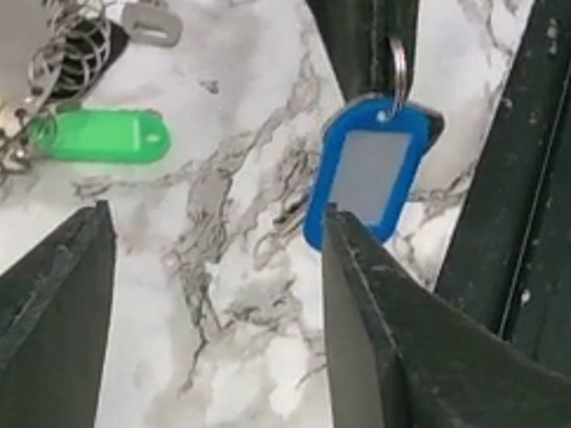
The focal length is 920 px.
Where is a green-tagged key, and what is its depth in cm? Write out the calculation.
Pixel: (90, 132)
Edges: (36, 136), (170, 136)
Apparent size = 170 - 36 = 134 px
True size: about 4.8 cm
Depth = focal length * true size / apparent size = 920 * 4.8 / 134 = 33.0 cm
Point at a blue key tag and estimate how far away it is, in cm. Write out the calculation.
Pixel: (377, 144)
Edges: (319, 166), (411, 186)
Apparent size = sqrt((411 - 319)^2 + (186 - 166)^2) = 94 px
True size: about 2.1 cm
Depth = focal length * true size / apparent size = 920 * 2.1 / 94 = 20.6 cm
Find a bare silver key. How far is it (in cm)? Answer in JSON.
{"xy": [146, 19], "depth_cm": 37.9}
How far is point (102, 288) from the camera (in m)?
0.133
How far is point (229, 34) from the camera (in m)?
0.386
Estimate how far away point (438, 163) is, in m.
0.363
